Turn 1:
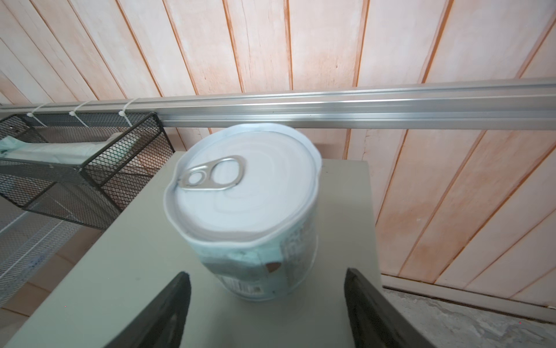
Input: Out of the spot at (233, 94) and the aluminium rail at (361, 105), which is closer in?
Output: The aluminium rail at (361, 105)
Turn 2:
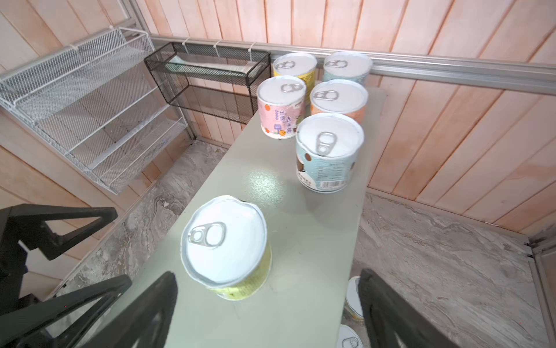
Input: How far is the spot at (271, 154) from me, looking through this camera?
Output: 30.3 centimeters
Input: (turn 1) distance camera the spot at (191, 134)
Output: 34.6 centimeters
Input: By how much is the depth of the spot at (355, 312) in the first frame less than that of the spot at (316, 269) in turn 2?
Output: 11.6 centimeters
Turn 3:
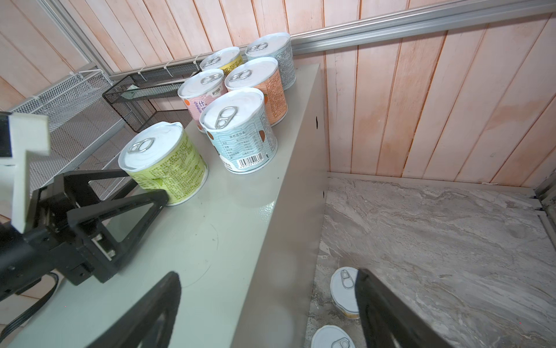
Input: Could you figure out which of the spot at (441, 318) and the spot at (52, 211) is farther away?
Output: The spot at (441, 318)
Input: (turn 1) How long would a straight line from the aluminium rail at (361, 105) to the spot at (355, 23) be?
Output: 7.6 centimeters
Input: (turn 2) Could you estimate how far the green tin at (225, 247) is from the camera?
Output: 16.2 centimeters
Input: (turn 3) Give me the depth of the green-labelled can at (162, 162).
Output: 19.8 centimeters
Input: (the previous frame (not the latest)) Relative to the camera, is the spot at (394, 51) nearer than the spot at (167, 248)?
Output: No
